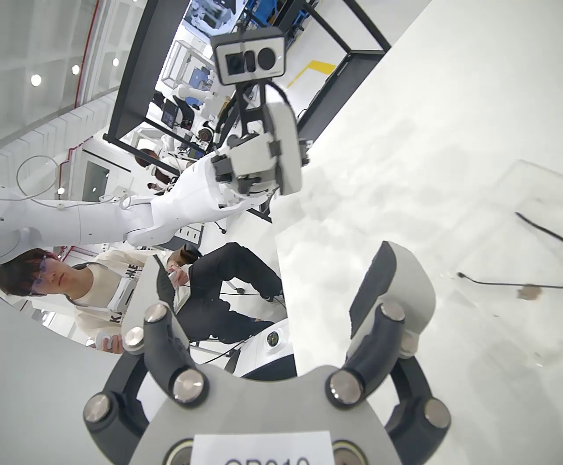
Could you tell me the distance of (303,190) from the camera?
16.52 inches

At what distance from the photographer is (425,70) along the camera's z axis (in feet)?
0.89

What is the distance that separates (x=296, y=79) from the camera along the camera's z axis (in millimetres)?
2504

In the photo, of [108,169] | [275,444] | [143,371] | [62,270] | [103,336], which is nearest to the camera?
[275,444]

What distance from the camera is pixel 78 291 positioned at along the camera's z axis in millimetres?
694

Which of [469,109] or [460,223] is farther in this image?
[469,109]

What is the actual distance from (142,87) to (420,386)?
3.022 feet

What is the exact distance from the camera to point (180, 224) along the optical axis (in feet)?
1.33

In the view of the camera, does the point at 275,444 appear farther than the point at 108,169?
No

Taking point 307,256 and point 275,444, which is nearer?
point 275,444

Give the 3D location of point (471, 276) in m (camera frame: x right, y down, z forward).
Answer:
(0.160, 0.035, 0.164)

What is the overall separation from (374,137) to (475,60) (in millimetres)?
141

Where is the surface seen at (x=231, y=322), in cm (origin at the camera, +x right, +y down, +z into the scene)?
(-17.4, 35.0, 83.4)

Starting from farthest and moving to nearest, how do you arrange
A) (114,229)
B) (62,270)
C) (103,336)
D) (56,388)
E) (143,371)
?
(103,336) > (62,270) > (114,229) > (56,388) > (143,371)

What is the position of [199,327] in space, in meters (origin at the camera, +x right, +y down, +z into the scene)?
(-0.292, 0.365, 0.822)

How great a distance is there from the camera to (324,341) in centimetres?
25.8

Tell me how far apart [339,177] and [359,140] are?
2.61 inches

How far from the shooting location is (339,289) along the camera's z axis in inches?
10.52

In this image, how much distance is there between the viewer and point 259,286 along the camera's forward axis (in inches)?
36.18

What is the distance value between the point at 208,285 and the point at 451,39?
0.98m

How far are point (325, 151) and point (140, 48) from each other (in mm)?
595

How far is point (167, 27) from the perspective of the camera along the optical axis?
615mm

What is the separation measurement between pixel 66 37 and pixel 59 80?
0.59 m
